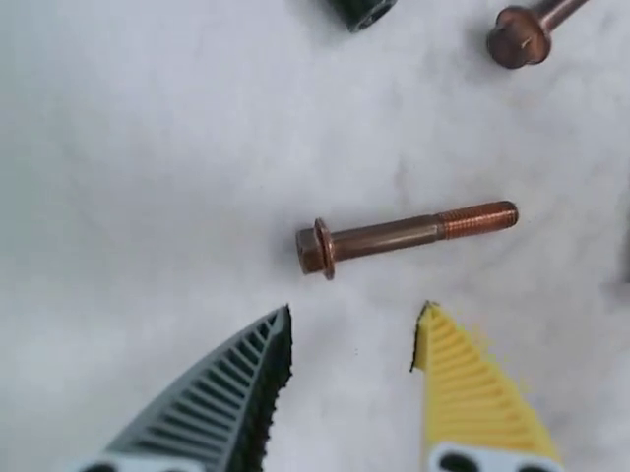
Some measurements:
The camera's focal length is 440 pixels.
What's the z-distance of the copper bolt at (405, 234) from the camera (centimetres)? Number only.
14.8

Camera-to-spot at (613, 164) range (centimetres)? Number only.
15.9

What is the distance between the camera and the spot at (237, 164) (centimetres)? Number only.
15.1

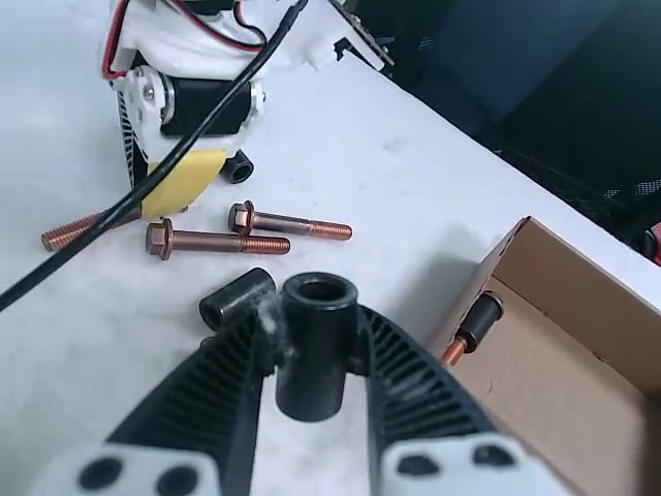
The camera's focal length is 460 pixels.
What's the z-distance of the black sleeve at (313, 372) from the camera (centimetres)? Number only.
11.6

Camera-to-spot at (411, 305) range (centimetres)? Number only.
27.0

What is the distance between the camera and the spot at (583, 226) (centimetres)? Number only.
40.0

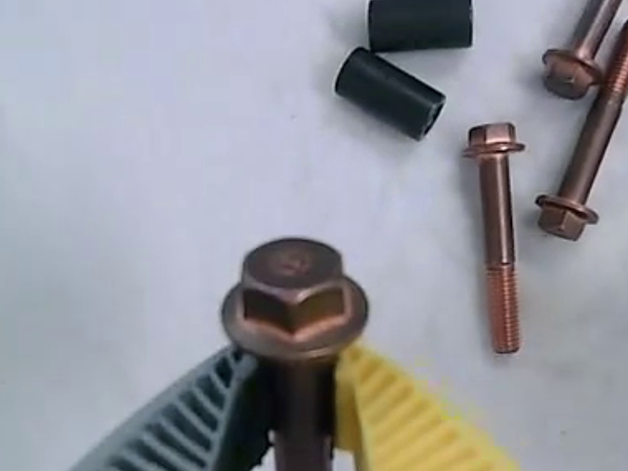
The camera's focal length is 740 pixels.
What's the z-distance of the spot at (134, 19) from the camera (centimetres)? Number only.
28.4

Camera-to-copper bolt at (299, 333) range (centimetres)? Number only.
10.7

What is the distance between the camera and the spot at (610, 80) (centimetres)? Number only.
24.0

